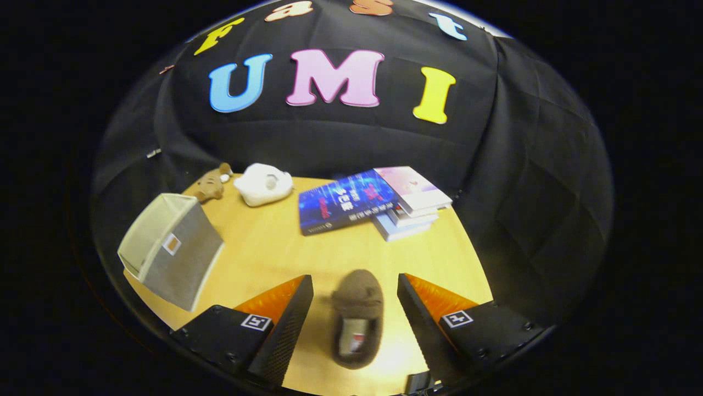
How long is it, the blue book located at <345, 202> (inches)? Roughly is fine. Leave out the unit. 10
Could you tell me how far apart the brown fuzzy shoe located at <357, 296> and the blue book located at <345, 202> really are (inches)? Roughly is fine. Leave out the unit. 11
